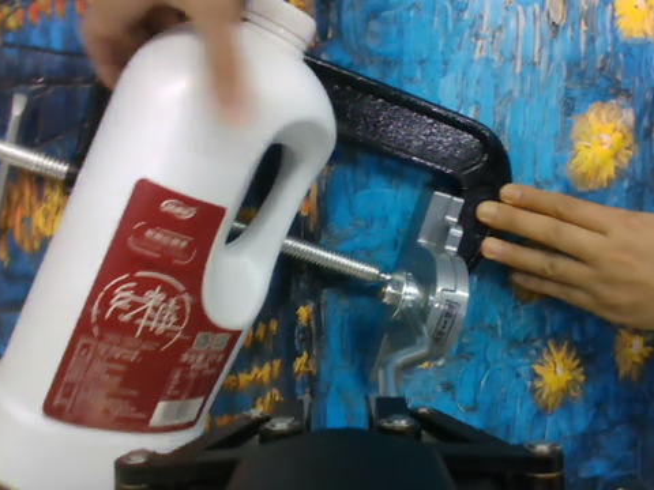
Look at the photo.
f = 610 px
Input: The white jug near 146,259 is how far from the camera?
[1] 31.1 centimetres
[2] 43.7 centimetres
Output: 1
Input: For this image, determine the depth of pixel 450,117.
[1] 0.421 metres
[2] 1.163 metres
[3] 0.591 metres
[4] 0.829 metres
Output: 1
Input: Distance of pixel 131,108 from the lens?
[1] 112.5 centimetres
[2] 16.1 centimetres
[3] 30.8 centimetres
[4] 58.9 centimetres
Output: 3
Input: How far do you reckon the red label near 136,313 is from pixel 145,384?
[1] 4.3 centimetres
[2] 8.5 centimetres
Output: 1
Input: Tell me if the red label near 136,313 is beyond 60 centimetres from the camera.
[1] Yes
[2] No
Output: 2
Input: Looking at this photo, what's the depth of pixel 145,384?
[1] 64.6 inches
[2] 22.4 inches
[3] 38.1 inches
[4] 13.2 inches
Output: 4
